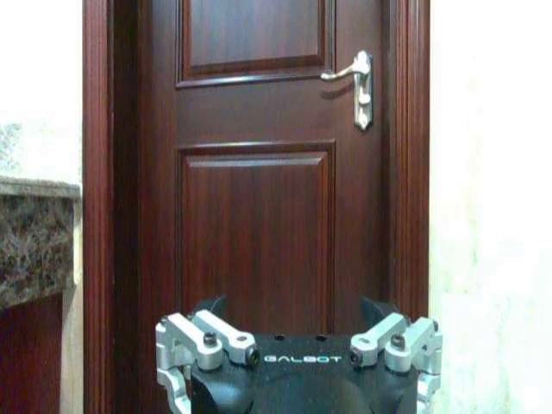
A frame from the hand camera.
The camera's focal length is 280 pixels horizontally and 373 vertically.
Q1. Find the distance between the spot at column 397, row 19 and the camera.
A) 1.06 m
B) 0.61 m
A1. B) 0.61 m

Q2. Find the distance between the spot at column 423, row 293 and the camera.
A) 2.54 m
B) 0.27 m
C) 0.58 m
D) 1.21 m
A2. C) 0.58 m

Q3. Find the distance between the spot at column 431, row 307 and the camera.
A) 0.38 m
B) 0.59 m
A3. B) 0.59 m

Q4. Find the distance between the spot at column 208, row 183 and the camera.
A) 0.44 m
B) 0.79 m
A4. B) 0.79 m

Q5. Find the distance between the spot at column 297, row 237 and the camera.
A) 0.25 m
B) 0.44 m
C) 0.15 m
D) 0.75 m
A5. D) 0.75 m

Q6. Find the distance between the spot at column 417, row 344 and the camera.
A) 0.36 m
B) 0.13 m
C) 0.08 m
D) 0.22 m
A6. B) 0.13 m

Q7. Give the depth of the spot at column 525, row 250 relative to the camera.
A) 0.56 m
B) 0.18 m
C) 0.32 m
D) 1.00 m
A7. A) 0.56 m

